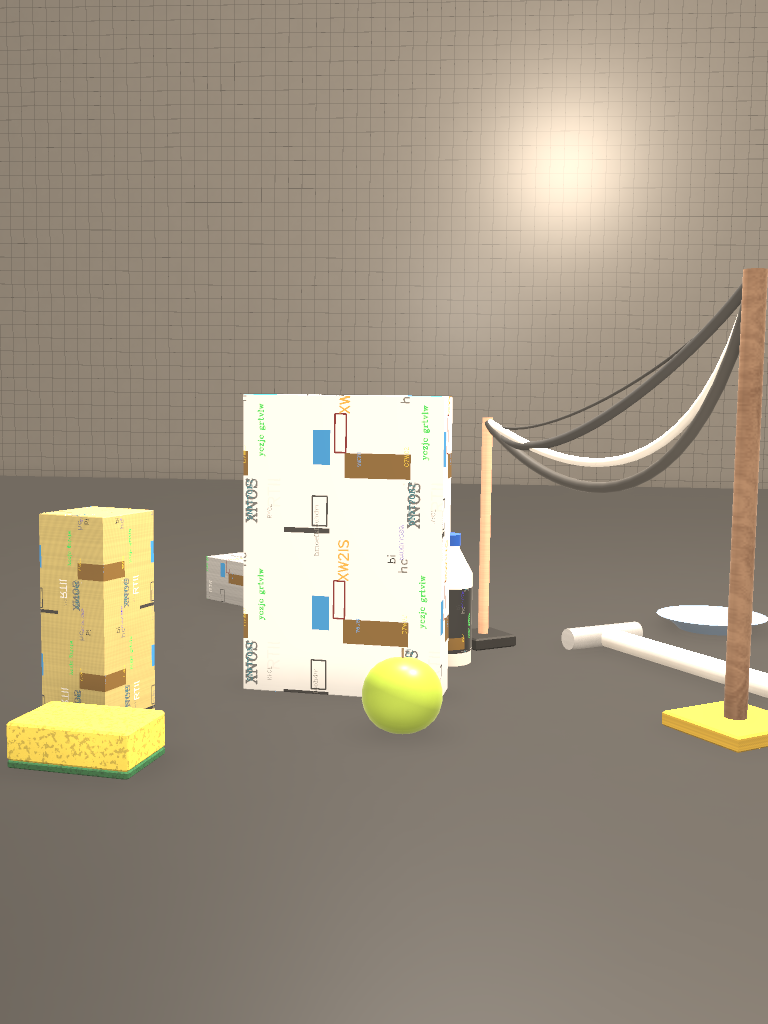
> What depth does the camera see the plate located at (703, 617) at?
1.57 m
> Estimate depth: the spot at pixel (244, 650).
1.17 m
> From the camera's point of view, is the hammer located at (656, 652) or the box located at (97, 606) farther away?
the hammer
> camera to the spot at pixel (425, 645) distance pls
1.13 m
> Please tell me the depth of the spot at pixel (63, 608) as seen from the camera.
0.99 m
> Say the depth of the spot at pixel (273, 535).
1.15 m
